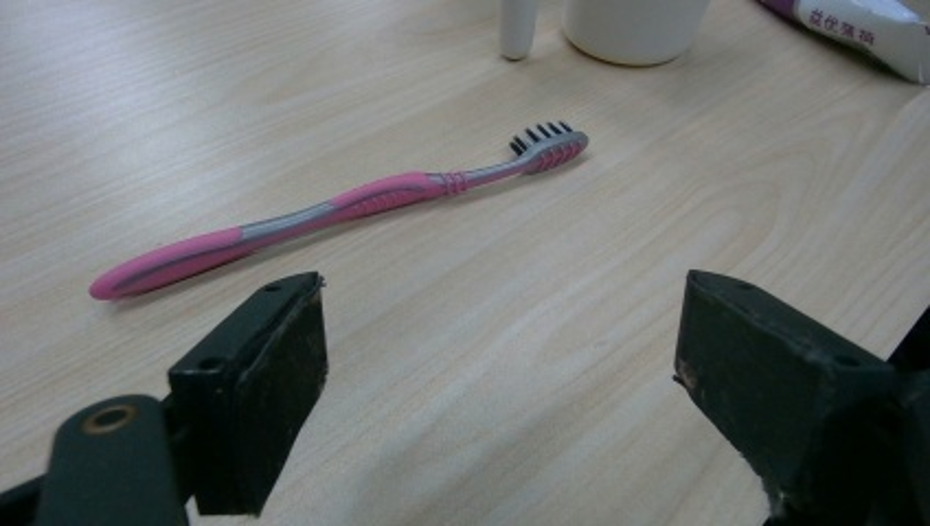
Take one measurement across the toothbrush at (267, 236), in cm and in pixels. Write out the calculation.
Real size ≈ 18.6 cm
Endpoints: (90, 294), (585, 133)
Apparent size = √((585 - 90)² + (294 - 133)²) = 521 px
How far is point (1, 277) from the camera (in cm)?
16.0
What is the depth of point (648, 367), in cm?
14.4
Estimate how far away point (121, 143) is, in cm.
20.3
